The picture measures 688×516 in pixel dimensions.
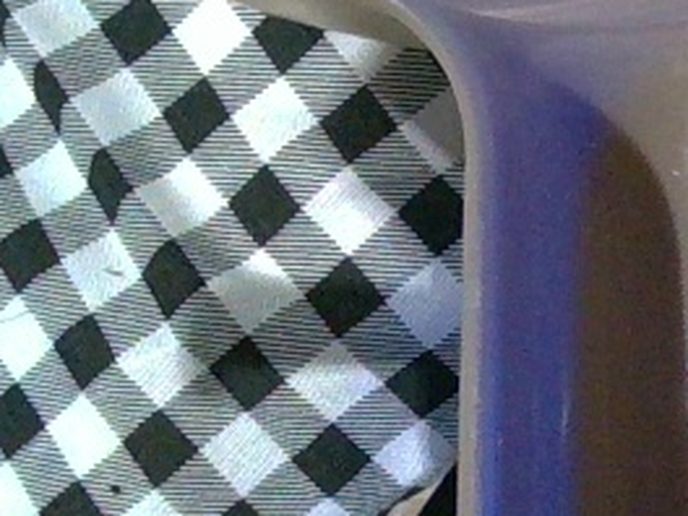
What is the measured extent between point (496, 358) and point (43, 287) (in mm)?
126

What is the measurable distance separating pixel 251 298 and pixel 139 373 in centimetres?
2.4

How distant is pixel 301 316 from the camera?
0.173m

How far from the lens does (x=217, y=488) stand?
18.1 centimetres

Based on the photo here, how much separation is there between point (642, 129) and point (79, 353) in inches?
4.75

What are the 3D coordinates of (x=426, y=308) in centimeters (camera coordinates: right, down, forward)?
(1.4, 0.8, 16.9)

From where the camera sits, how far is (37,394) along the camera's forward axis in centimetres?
19.1

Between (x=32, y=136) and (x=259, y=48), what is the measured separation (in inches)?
1.87

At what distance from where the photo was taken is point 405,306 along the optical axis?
0.557ft

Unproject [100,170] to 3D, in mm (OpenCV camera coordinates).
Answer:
(-41, -15, 187)

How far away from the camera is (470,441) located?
0.077m

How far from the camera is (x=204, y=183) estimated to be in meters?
0.177

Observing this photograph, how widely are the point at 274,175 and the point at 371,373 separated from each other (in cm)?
3.6

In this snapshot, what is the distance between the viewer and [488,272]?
0.266 feet

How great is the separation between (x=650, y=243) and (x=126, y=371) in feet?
0.373

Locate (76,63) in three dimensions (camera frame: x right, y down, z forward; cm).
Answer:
(-4.5, -3.4, 19.1)

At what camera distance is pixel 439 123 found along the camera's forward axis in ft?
0.553

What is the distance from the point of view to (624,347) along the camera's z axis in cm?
8.7
